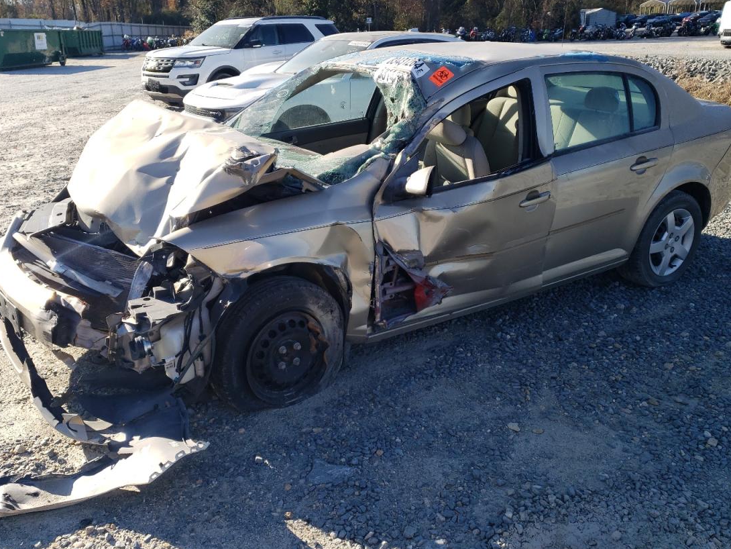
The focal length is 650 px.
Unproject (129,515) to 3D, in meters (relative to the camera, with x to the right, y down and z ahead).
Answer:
(-1.11, 1.13, 3.06)

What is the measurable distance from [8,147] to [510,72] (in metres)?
9.67

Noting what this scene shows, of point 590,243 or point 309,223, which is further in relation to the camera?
point 590,243

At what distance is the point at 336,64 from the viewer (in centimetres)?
475

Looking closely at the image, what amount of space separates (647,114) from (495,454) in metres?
2.91

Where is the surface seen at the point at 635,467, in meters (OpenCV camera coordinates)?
(1.39, 0.99, 3.36)

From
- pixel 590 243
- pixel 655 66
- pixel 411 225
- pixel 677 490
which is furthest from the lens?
pixel 655 66

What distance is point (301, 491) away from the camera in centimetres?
320

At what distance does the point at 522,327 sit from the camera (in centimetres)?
473

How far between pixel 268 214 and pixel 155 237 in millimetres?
583

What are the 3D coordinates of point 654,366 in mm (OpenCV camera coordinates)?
(1881, 601, 4245)

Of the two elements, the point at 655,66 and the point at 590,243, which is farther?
the point at 655,66

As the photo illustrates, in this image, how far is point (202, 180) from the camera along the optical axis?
11.2 ft

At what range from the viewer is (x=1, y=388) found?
401 centimetres

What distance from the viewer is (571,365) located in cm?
426

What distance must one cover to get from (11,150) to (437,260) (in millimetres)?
9443

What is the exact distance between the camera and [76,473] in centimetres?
318

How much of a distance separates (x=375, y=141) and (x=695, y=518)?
2656mm

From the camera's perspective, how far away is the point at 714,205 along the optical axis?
17.7ft

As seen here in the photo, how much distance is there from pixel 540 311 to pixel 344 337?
183 cm

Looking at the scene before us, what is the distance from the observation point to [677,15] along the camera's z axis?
153ft

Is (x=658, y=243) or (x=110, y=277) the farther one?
(x=658, y=243)

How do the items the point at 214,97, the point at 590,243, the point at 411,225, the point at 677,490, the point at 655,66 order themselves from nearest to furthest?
the point at 677,490, the point at 411,225, the point at 590,243, the point at 214,97, the point at 655,66
